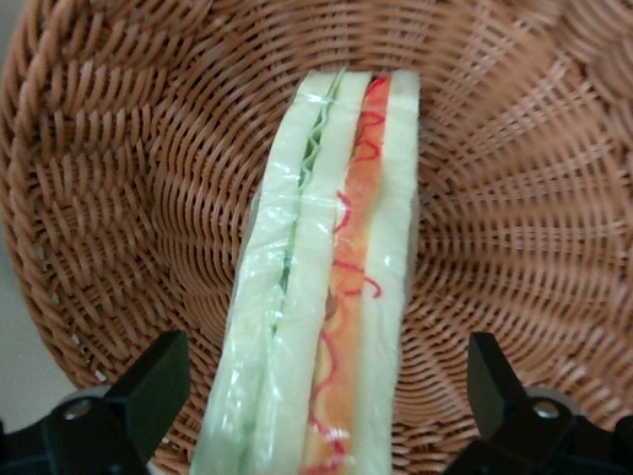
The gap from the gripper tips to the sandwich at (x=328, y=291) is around 0.040 m.
